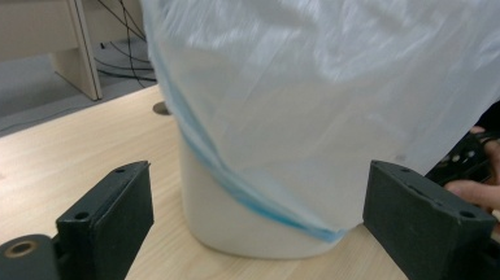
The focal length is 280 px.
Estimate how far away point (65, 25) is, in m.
1.414
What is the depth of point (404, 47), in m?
0.129
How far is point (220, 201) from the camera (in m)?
0.239
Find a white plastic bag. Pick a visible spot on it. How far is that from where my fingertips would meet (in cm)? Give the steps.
Where the fingertips would meet: at (260, 174), depth ~ 11.4 cm
White plastic bag: at (316, 87), depth ~ 14.0 cm
Forward = object depth - fingertip depth = 14.0 - 11.4 = 2.6 cm
Right of the fingertips ~ 3.0 cm
Down from the fingertips ~ -4.2 cm
Straight-line distance = sqrt(forward**2 + right**2 + down**2) = sqrt(2.6**2 + 3.0**2 + (-4.2)**2) = 5.8 cm
